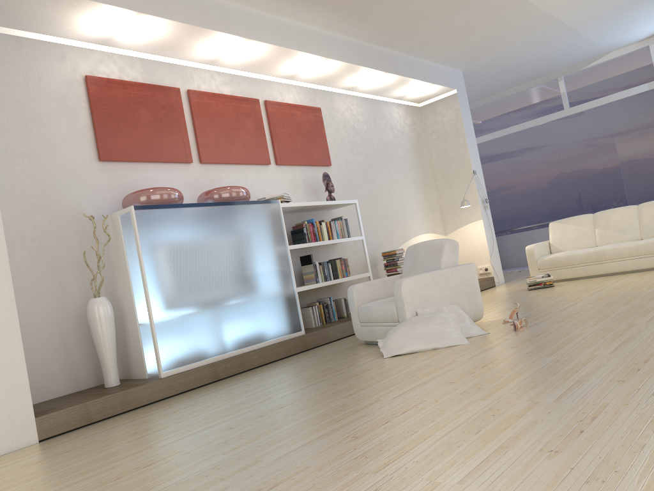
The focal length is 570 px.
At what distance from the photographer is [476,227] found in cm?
914

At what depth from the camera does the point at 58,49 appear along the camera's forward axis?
198 inches

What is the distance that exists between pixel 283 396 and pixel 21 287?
2340 mm

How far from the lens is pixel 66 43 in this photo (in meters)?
5.09

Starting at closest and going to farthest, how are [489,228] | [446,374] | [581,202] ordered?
1. [446,374]
2. [489,228]
3. [581,202]

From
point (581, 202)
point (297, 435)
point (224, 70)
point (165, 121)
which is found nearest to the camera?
point (297, 435)

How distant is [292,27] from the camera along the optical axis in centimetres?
636

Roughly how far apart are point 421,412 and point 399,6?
519 centimetres

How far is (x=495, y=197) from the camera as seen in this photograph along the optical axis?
15.4m

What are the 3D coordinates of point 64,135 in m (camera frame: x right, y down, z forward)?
(-2.28, -0.96, 4.93)

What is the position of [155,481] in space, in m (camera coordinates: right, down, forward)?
(-0.75, 1.03, 2.47)

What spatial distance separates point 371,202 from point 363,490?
6365mm

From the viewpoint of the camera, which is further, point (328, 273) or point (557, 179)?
point (557, 179)

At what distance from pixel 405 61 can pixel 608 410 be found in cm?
667

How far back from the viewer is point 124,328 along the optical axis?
4.79 metres

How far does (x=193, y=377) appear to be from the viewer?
4.66m

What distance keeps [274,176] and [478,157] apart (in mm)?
4084

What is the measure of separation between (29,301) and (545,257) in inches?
253

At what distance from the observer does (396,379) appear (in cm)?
360

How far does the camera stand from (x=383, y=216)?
27.2ft

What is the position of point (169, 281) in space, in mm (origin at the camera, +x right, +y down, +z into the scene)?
(-1301, 298, 4680)

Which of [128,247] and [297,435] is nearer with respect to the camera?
[297,435]

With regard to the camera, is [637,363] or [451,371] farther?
[451,371]
